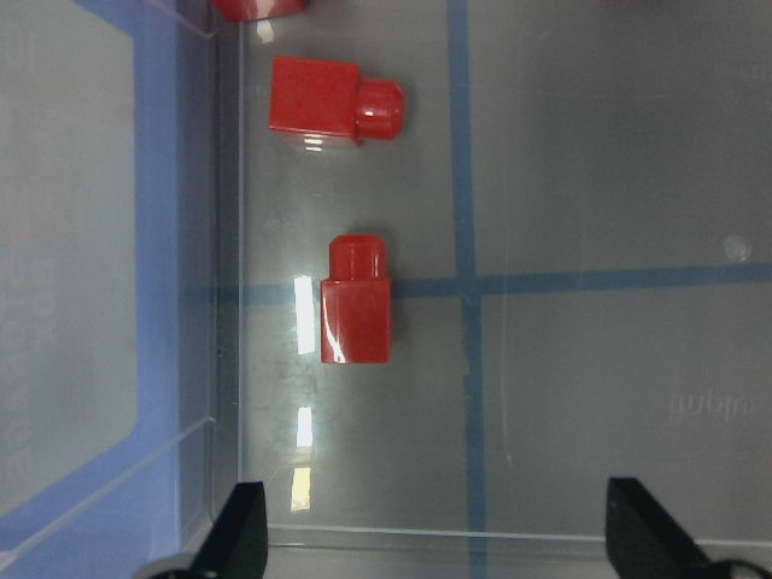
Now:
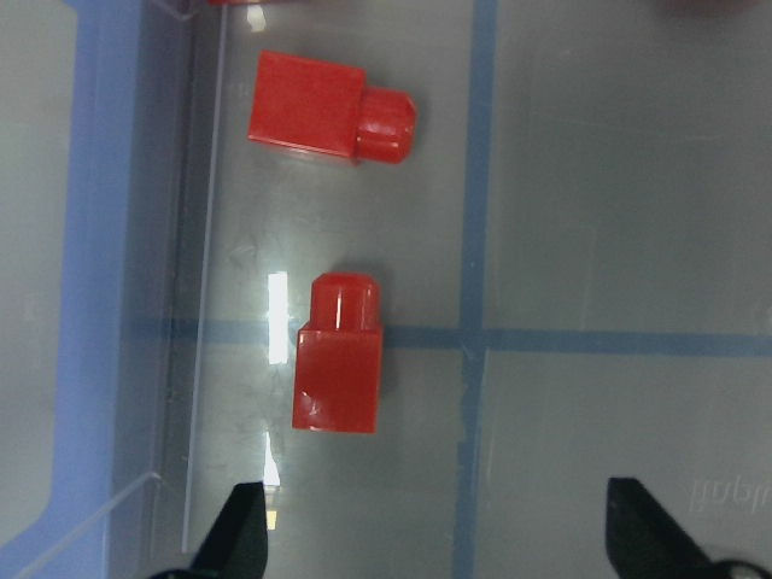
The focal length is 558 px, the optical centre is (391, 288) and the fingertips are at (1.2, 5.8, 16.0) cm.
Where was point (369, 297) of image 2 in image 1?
[377, 251]
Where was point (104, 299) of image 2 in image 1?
[165, 268]
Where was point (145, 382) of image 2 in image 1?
[199, 339]
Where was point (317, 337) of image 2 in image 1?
[336, 286]
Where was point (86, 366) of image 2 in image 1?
[156, 321]
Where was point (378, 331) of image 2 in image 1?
[386, 279]
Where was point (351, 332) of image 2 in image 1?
[364, 280]
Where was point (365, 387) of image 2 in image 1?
[378, 325]
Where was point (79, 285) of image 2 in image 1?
[147, 256]
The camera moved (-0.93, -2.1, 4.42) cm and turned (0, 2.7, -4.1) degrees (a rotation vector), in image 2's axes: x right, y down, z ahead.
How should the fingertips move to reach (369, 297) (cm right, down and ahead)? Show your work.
Match in image 1: (377, 251)
Lens distortion: small
Without the rotation = (377, 251) rotated by (0, -2.7, 4.1) degrees = (353, 249)
Disparity in y = 249 − 297 = -48 px
Pixels from centre = 249 − 288 = -39 px
Depth = (focal length × move down − pixels from centre × move ahead) / disparity = (558 × (-2.1) − (-39) × 4.42) / (-48) = (-1171.8 − (-172.38)) / (-48) = -999.42 / (-48) = 20.8 cm
Right of the camera = (x − centre x) × depth / focal length = (369 − 391) × 20.8 / 558 = -0.8 cm
Down from the camera = (y − centre y) × depth / focal length = (297 − 288) × 20.8 / 558 = 0.3 cm
Offset = (right, down, depth) − fingertips = (-0.8, 0.3, 20.8) − (1.2, 5.8, 16.0) = (-2.0, -5.5, 4.8) cm
Would the fingertips close on that exact spot? no
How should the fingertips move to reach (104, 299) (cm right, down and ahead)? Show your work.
Match in image 1: (165, 268)
Lens distortion: small
Without the rotation = (165, 268) rotated by (0, -2.7, 4.1) degrees = (136, 250)
Disparity in y = 250 − 299 = -49 px
Pixels from centre = 250 − 288 = -38 px
Depth = (focal length × move down − pixels from centre × move ahead) / disparity = (558 × (-2.1) − (-38) × 4.42) / (-49) = (-1171.8 − (-167.96)) / (-49) = -1003.84 / (-49) = 20.5 cm
Right of the camera = (x − centre x) × depth / focal length = (104 − 391) × 20.5 / 558 = -10.5 cm
Down from the camera = (y − centre y) × depth / focal length = (299 − 288) × 20.5 / 558 = 0.4 cm
Offset = (right, down, depth) − fingertips = (-10.5, 0.4, 20.5) − (1.2, 5.8, 16.0) = (-11.7, -5.4, 4.5) cm
Would the fingertips close on that exact spot? no
